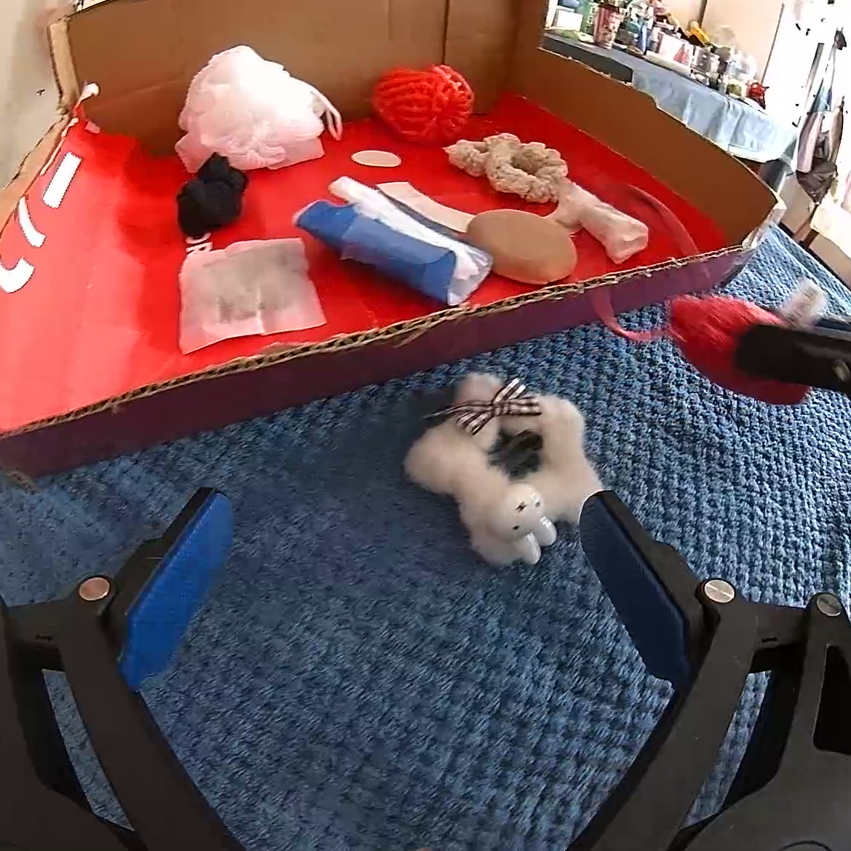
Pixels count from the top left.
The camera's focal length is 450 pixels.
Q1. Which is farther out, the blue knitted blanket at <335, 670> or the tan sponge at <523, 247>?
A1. I'd go with the tan sponge.

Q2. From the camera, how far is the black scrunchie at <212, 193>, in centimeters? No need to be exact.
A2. 19cm.

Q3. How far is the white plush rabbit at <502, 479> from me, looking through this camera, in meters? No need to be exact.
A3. About 0.13m.

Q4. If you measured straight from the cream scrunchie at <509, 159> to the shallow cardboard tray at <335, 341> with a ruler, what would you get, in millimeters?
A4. My estimate is 193mm.

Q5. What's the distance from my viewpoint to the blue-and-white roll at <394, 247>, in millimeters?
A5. 169mm, roughly.

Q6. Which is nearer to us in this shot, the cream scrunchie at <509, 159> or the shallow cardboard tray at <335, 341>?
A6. The shallow cardboard tray sits closer.

